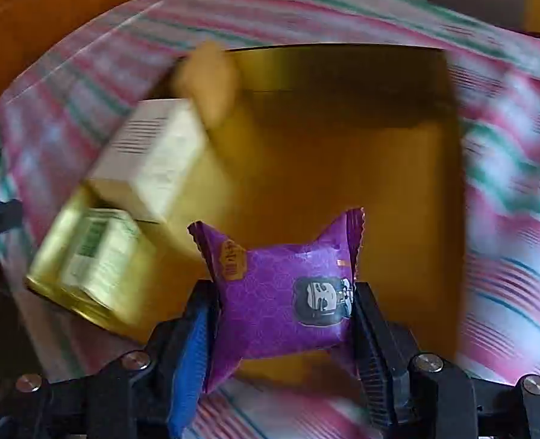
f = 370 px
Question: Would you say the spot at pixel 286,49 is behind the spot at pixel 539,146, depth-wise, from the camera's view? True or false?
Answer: True.

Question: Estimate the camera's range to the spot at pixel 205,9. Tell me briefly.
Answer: Roughly 552 millimeters.

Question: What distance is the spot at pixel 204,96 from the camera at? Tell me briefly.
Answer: Around 319 millimeters.

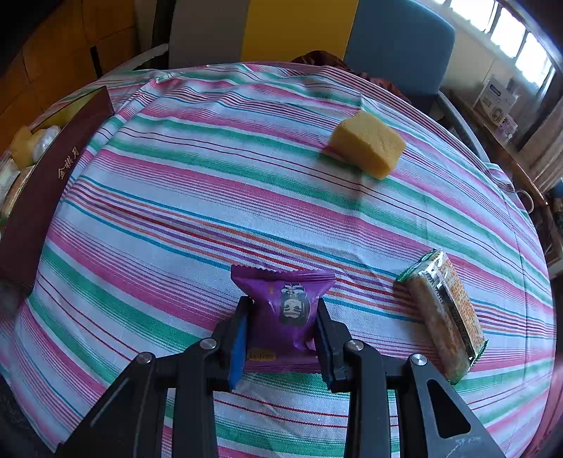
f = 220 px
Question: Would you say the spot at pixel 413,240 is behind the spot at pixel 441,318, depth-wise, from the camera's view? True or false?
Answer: True.

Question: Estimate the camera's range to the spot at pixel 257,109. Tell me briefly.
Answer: Roughly 214 millimeters.

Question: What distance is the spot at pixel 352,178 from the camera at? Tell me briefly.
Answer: Around 181 millimeters.

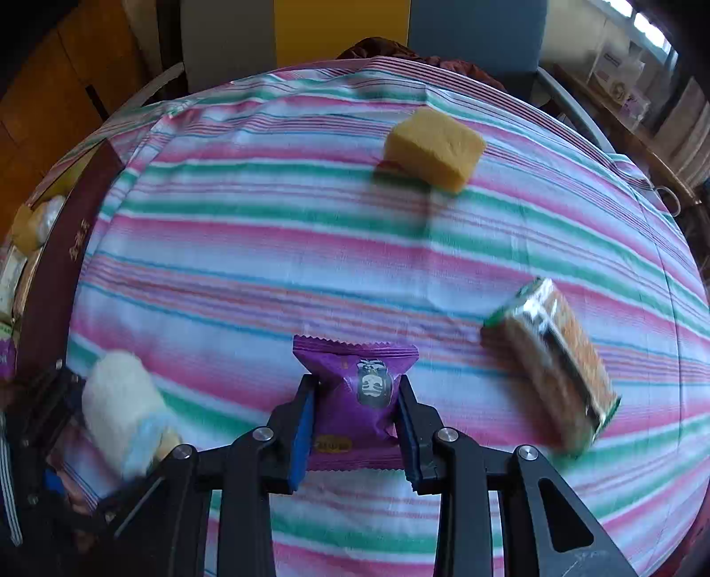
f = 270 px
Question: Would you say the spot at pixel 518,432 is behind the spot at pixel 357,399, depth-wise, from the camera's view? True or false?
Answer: True.

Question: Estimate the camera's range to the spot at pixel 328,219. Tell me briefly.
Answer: Roughly 167 millimeters.

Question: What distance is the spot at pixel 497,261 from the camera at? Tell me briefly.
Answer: Around 157 millimeters.

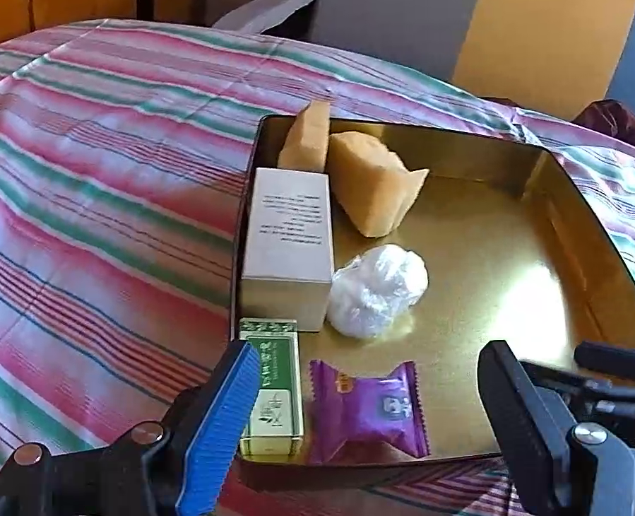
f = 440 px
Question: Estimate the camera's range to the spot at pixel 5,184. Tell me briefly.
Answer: Roughly 323 millimeters.

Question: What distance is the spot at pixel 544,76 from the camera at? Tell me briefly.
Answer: Around 857 millimeters.

